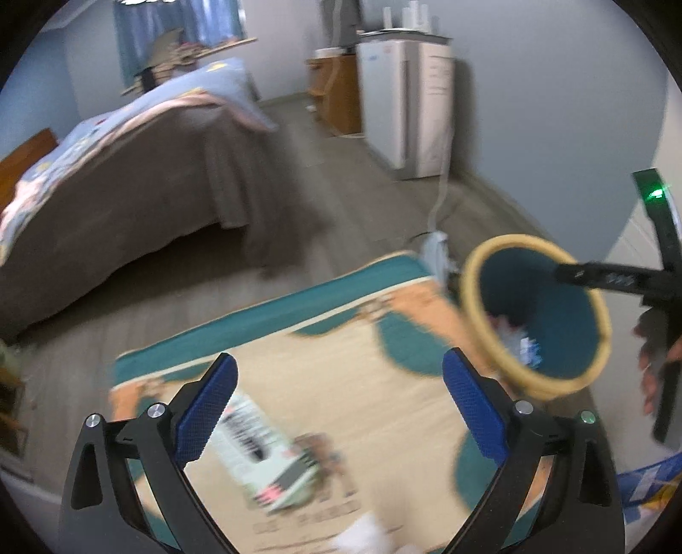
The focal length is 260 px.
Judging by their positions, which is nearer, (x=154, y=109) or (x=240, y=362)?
(x=240, y=362)

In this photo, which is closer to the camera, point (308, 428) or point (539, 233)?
point (308, 428)

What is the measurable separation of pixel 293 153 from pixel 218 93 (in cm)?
81.7

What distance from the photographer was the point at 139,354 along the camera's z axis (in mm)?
293

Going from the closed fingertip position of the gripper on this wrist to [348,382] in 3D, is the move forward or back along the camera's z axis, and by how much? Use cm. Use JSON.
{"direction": "forward", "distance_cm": 14.0}

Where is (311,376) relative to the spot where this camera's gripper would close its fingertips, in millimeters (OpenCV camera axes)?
(-33, 72, 148)

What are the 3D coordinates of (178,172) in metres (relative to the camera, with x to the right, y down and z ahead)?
(-0.397, -0.264, 0.507)

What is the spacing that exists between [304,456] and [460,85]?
1144mm

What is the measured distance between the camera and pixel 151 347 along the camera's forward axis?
30.4 centimetres

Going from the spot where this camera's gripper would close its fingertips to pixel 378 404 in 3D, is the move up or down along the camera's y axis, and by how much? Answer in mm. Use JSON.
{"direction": "down", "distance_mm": 94}

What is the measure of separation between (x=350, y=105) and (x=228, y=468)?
5.195 ft

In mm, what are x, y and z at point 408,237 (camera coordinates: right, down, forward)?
(198, -131, 750)

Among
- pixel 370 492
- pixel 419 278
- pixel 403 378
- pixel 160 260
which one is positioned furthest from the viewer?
pixel 160 260

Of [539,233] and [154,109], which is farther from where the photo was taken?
[539,233]

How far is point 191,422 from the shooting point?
0.214 ft

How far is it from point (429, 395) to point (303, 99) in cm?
307.2

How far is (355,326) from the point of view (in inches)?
12.15

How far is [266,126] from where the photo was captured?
58.9 centimetres

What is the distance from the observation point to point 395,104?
0.74m

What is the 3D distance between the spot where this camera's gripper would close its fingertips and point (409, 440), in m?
0.17

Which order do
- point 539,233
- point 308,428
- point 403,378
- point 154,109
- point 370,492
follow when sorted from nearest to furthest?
point 370,492, point 308,428, point 403,378, point 154,109, point 539,233

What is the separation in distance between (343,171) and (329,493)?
43.26 inches

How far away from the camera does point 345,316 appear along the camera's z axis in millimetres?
316

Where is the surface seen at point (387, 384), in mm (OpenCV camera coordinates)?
(49, 110, 263)

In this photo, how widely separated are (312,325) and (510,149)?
825 millimetres

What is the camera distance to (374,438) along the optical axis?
230mm

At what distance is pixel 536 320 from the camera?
40.7 cm
